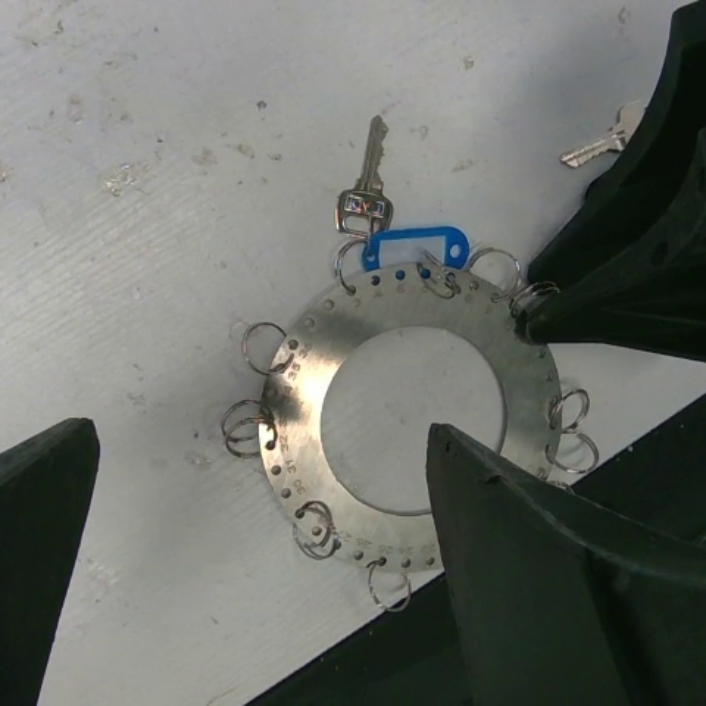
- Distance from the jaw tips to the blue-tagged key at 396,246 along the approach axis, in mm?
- 135 mm from the fingertips.
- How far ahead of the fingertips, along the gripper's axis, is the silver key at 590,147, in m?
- Around 0.178 m forward.
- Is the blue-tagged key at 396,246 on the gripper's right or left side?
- Right, no doubt.
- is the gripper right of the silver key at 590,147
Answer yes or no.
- No.
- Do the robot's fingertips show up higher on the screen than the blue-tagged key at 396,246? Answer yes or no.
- No.
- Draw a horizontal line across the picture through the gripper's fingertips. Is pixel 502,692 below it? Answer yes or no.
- Yes.
